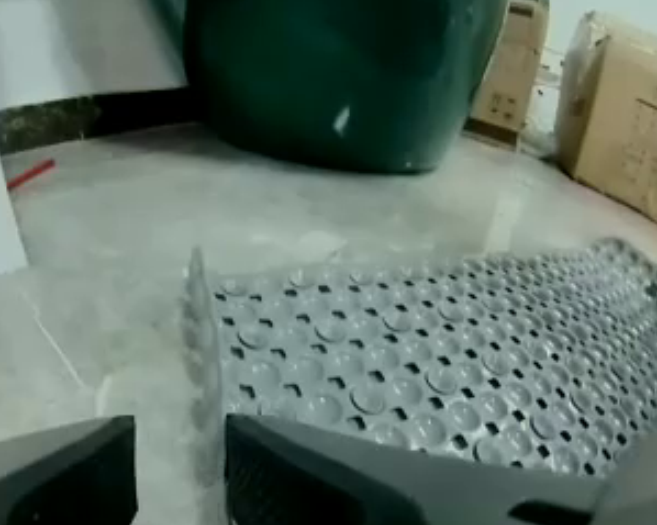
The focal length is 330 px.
Operator: Identify the one closer to the camera: point x=416, y=231 or point x=218, y=376. Tell me briefly.
Robot: It looks like point x=218, y=376 is nearer.
Operator: What's the depth of point x=447, y=141 in this frame in centimetres? Tell me briefly.
Robot: Its depth is about 68.0 cm.
Operator: the depth at point x=379, y=295 in centimetres? Tell me briefly.
Robot: About 29.9 cm from the camera.
Operator: depth of point x=370, y=293
(in centimetres) Tell me briefly.
Robot: Somewhere near 29.9 cm.
Operator: Depth reading at point x=460, y=27 in centimetres? Tell me briefly.
Robot: The camera is 46.4 cm from point x=460, y=27.
Operator: From the camera, how far is point x=234, y=38 in centimetres? Tell me briefly.
Robot: It's 44.7 cm away.
Operator: I'm wondering how far point x=416, y=231 is from point x=460, y=27. (in centimetres) Tell me briefly.
Robot: I get 32.0 cm.
